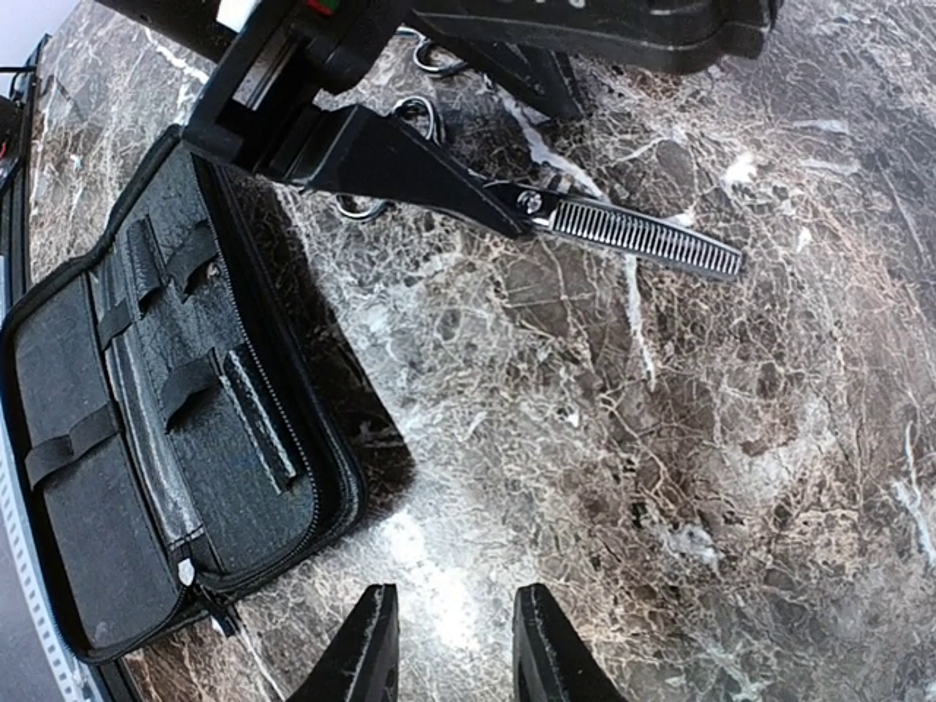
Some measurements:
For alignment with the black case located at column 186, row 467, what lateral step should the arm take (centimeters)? Left: 11.8 cm
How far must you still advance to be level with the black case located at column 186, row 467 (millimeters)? 91 mm
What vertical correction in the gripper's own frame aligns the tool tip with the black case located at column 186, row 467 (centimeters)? Down: 4.2 cm
